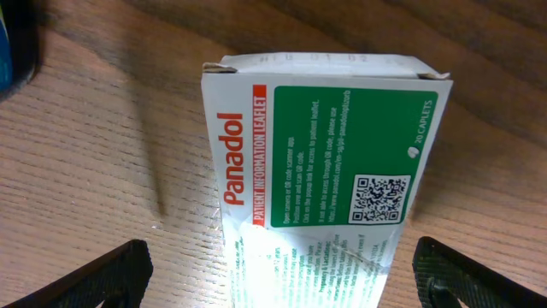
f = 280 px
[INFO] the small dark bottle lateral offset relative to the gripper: left: 6.9 centimetres
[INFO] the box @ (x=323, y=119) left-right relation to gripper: right
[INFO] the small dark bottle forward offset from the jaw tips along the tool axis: 0.9 centimetres
